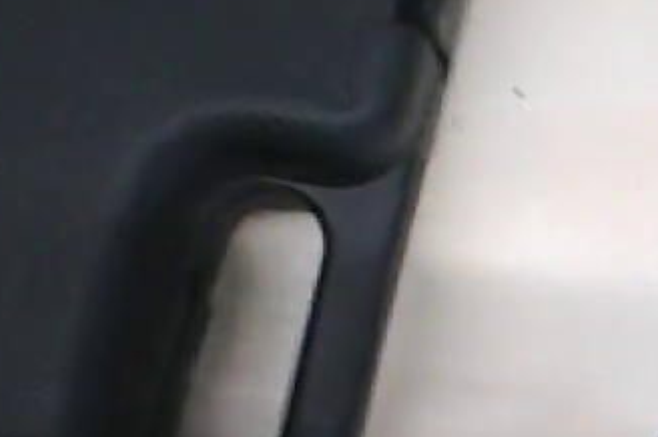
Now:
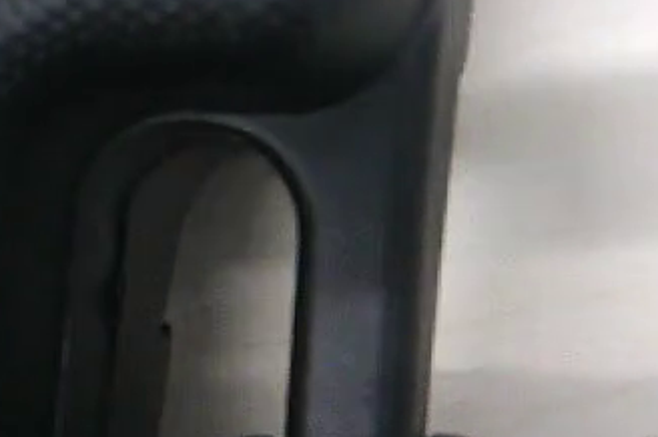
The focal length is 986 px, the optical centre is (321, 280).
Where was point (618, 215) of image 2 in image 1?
[529, 327]
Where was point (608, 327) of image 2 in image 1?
[509, 403]
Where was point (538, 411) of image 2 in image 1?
out of view
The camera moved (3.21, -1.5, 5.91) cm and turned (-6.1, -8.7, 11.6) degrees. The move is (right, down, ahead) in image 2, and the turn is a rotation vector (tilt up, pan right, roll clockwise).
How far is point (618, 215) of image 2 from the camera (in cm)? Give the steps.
Same point in image 1: (529, 327)
Lens distortion: small
With the camera's turn undone = (529, 327) rotated by (6.1, 8.7, -11.6) degrees = (687, 162)
Parallax in x = 687 - 618 = 69 px
Pixels from centre = 687 - 321 = 366 px
Depth = (focal length * move right - pixels from centre * move ahead) / parallax = (986 * 3.21 - 366 * 5.91) / 69 = (3165.06 - 2163.06) / 69 = 1002 / 69 = 14.5 cm
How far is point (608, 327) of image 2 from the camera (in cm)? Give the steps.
Same point in image 1: (509, 403)
Lens distortion: small
With the camera's turn undone = (509, 403) rotated by (6.1, 8.7, -11.6) degrees = (679, 244)
Parallax in y = 244 - 327 = -83 px
Pixels from centre = 244 - 280 = -36 px
Depth = (focal length * move down - pixels from centre * move ahead) / parallax = (986 * (-1.5) - (-36) * 5.91) / (-83) = (-1479 - (-212.76)) / (-83) = -1266.24 / (-83) = 15.3 cm
